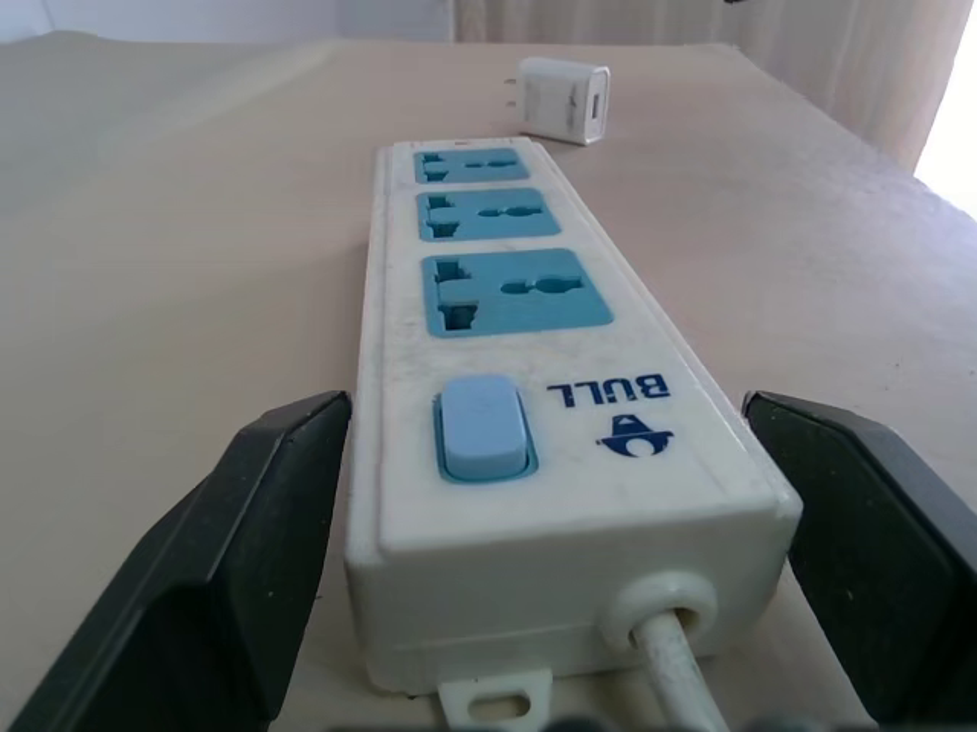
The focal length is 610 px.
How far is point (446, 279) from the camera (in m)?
0.131
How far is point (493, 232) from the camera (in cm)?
14.1
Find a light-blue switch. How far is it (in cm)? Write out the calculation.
Location: (483, 426)
Opposite edges: (441, 431), (523, 424)
Span in pixels = √((523 - 441)² + (431 - 424)²) = 82 px
True span ≈ 1.1 cm
Distance = focal length · true span / span in pixels = 610 · 1.1 / 82 = 8.2 cm
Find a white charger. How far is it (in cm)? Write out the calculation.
Location: (561, 102)
Opposite edges: (520, 95), (606, 106)
Span in pixels = √((606 - 520)² + (106 - 95)²) = 87 px
True span ≈ 4.5 cm
Distance = focal length · true span / span in pixels = 610 · 4.5 / 87 = 31.6 cm
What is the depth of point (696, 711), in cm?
6.9
